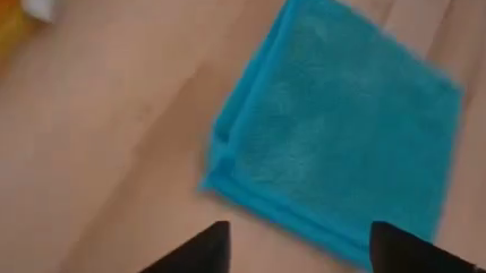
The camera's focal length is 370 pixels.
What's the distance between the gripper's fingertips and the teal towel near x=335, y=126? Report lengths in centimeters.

Roughly 13.7 centimeters

